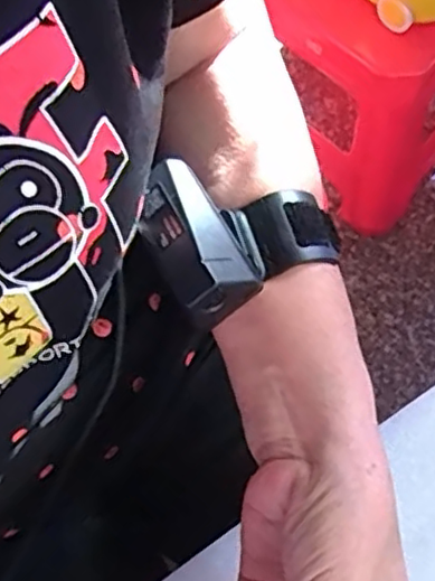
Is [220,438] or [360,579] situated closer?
[360,579]

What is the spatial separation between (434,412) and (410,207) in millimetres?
696

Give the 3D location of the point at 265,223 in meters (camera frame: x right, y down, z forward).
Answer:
(0.022, -0.030, 0.321)

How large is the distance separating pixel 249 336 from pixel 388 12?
588mm

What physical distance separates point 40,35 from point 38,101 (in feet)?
0.06

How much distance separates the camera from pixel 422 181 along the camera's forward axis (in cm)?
103.6

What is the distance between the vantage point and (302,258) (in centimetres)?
31.8

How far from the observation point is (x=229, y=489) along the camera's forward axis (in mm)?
432

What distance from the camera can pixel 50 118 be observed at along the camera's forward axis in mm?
227

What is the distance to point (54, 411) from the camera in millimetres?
366

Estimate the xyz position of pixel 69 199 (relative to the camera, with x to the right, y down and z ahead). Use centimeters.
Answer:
(-4.8, -2.9, 24.4)

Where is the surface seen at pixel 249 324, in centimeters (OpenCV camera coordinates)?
(1.5, 1.6, 31.9)

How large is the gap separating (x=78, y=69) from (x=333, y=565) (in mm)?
195

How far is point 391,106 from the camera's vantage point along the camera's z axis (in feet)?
2.59

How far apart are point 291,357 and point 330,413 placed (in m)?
0.03

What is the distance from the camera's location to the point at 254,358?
31.6 centimetres

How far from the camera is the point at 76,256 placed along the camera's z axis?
258 millimetres

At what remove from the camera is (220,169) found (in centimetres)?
33.8

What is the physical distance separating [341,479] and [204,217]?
12.2 centimetres
